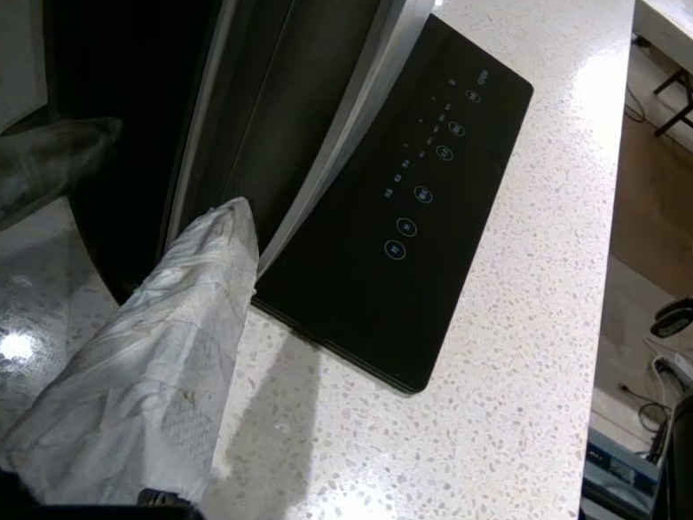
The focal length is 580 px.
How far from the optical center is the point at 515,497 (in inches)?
10.49

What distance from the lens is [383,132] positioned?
0.36 meters

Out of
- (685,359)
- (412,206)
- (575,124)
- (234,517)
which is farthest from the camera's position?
(685,359)

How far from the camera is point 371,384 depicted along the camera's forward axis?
27.1 cm

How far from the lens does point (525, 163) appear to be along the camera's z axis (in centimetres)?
41.2

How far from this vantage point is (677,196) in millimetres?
1946

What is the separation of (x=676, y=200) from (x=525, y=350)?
1966 mm

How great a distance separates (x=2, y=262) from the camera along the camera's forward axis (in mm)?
241

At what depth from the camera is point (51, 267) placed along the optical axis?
0.25 meters

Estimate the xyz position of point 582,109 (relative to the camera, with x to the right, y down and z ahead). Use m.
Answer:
(0.210, -0.134, 0.489)

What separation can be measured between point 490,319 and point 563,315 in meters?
0.06

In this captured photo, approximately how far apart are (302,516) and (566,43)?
50.1 centimetres

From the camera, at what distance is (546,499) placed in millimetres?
271

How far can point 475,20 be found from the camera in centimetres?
49.6

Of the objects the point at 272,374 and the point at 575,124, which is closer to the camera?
the point at 272,374

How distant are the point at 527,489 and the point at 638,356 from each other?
4.531ft

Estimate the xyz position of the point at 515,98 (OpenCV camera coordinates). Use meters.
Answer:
(0.133, -0.127, 0.439)

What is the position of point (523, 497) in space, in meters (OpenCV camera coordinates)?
(0.085, 0.113, 0.268)

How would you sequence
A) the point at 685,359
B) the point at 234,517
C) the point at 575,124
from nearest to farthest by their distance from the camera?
the point at 234,517, the point at 575,124, the point at 685,359

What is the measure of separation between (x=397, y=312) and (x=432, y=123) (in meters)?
0.15

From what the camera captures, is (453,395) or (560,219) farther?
(560,219)

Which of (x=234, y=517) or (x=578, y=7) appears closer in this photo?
(x=234, y=517)

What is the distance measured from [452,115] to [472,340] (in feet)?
0.56
